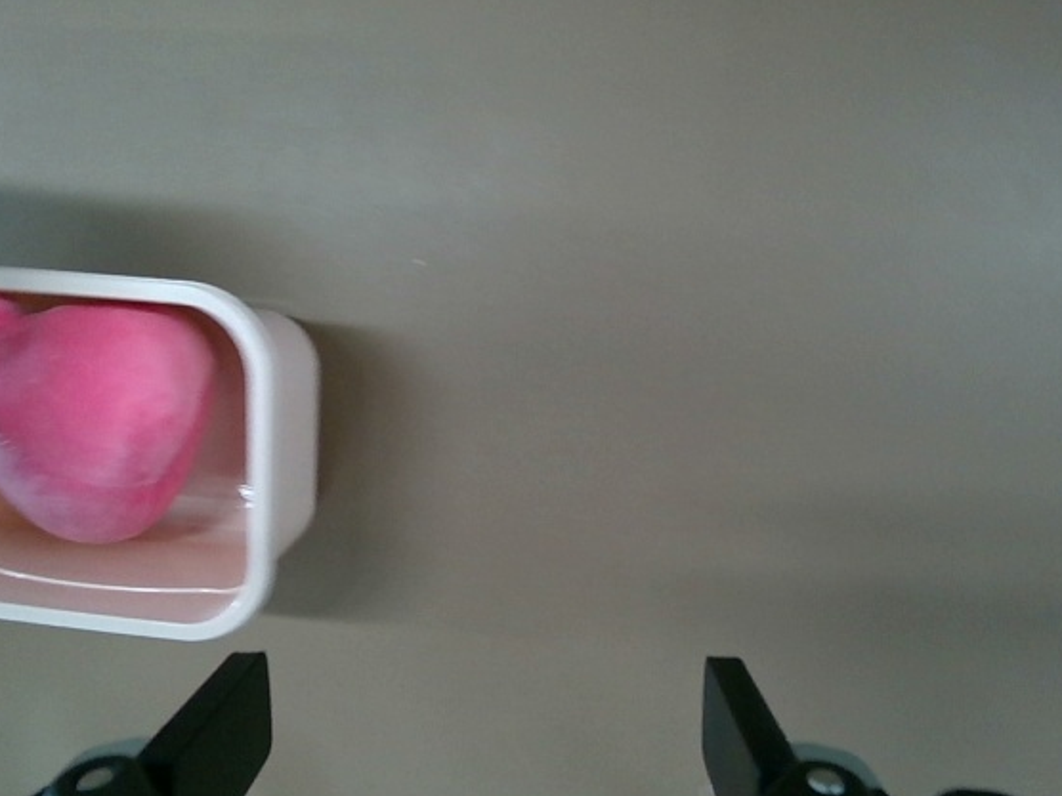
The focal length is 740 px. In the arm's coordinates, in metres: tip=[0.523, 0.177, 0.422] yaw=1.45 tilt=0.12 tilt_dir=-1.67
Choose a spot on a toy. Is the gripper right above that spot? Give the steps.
Toy: pixel (92, 415)
Spot straight below the gripper: (588, 419)
Error right in the image: about -0.318 m
Error up in the image: about 0.021 m
Image right, in the arm's axes = (cos(yaw), sin(yaw)) = (cos(1.45), sin(1.45)) = (0.121, 0.993)
Image up, in the arm's axes = (-sin(yaw), cos(yaw)) = (-0.993, 0.121)
Move = error right * image right + error up * image up = -0.318 * (0.121, 0.993) + 0.021 * (-0.993, 0.121) = (-0.059, -0.313) m
Goal = tip + move = (0.523, 0.177) + (-0.059, -0.313) = (0.464, -0.136) m
Distance to move = sqrt((-0.059)^2 + (-0.313)^2) = 0.319 m
Lined up (within 0.02 m)? 0.319 >= 0.02, so no
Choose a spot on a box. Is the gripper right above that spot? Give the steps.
Box: pixel (283, 449)
Spot straight below the gripper: (588, 419)
Error right in the image: about -0.202 m
Error up in the image: about -0.006 m
Image right, in the arm's axes = (cos(yaw), sin(yaw)) = (cos(1.45), sin(1.45)) = (0.121, 0.993)
Image up, in the arm's axes = (-sin(yaw), cos(yaw)) = (-0.993, 0.121)
Move = error right * image right + error up * image up = -0.202 * (0.121, 0.993) + (-0.006) * (-0.993, 0.121) = (-0.018, -0.201) m
Goal = tip + move = (0.523, 0.177) + (-0.018, -0.201) = (0.505, -0.024) m
Distance to move = sqrt((-0.018)^2 + (-0.201)^2) = 0.202 m
Lined up (within 0.02 m)? 0.202 >= 0.02, so no
